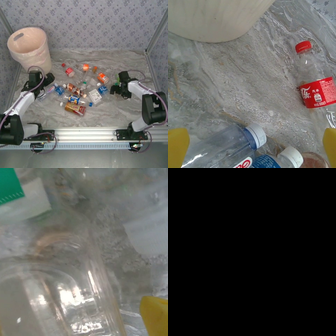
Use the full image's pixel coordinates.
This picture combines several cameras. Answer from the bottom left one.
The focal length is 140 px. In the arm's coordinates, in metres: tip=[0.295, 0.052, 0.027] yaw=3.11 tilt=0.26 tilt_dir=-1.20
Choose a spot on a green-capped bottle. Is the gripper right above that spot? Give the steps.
Green-capped bottle: at (48, 273)
Spot straight below the gripper: (75, 292)
Gap right in the image ≈ -0.020 m
Gap up in the image ≈ 0.015 m
Image right, in the arm's axes = (cos(yaw), sin(yaw)) = (cos(3.11), sin(3.11)) = (-1.000, 0.032)
Image up, in the arm's axes = (-sin(yaw), cos(yaw)) = (-0.032, -1.000)
Move = gap right * image right + gap up * image up = -0.020 * (-1.000, 0.032) + 0.015 * (-0.032, -1.000) = (0.020, -0.016) m
Target = tip + move = (0.295, 0.052) + (0.020, -0.016) = (0.315, 0.036) m
Length of the move = sqrt(0.020^2 + (-0.016)^2) = 0.026 m
Lined up (within 0.02 m)? 0.026 >= 0.02, so no
